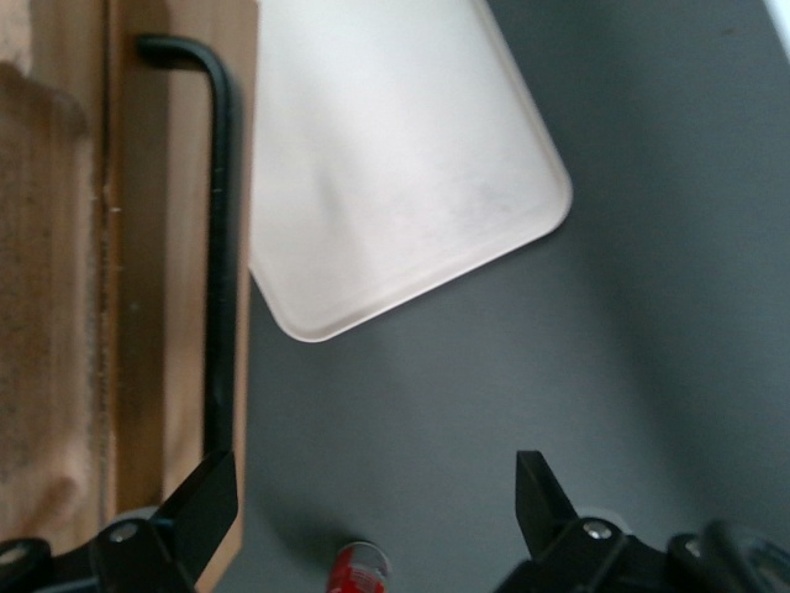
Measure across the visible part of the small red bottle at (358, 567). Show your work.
Actual span ≈ 5.1 cm
Endpoints: (332, 567), (389, 567)
Apparent span = 389 − 332 = 57 px
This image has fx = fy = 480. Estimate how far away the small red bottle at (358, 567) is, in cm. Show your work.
Distance from the camera = focal length × actual span ÷ apparent span = 480 × 5.1 ÷ 57 = 42.9 cm
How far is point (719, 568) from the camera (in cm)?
8.3
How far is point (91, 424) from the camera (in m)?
0.146
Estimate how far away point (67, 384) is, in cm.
13.9
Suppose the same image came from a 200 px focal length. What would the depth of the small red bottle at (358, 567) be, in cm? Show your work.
Distance from the camera = focal length × actual span ÷ apparent span = 200 × 5.1 ÷ 57 = 17.9 cm
